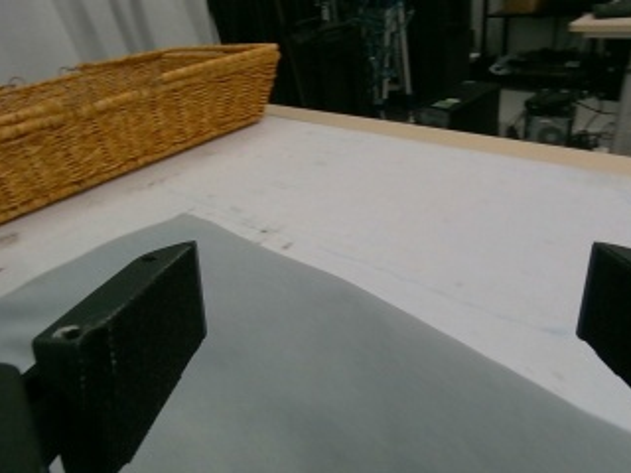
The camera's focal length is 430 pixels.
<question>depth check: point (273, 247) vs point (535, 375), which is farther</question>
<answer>Point (273, 247)</answer>
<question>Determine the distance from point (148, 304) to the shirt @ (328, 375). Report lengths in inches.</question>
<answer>5.9 inches</answer>
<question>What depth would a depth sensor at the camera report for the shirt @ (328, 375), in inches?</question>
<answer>8.3 inches</answer>
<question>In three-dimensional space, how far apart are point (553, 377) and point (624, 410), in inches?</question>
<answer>1.2 inches</answer>
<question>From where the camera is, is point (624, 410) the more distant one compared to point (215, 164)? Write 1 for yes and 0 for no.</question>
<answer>0</answer>
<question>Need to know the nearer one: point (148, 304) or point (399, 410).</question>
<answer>Point (148, 304)</answer>
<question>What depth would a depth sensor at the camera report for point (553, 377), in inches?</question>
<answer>7.4 inches</answer>
